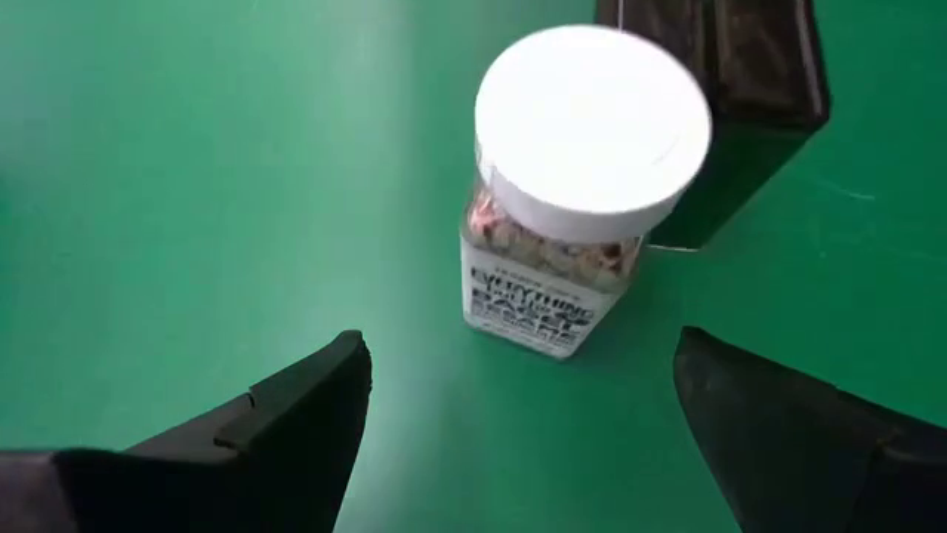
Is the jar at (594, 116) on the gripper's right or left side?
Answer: right
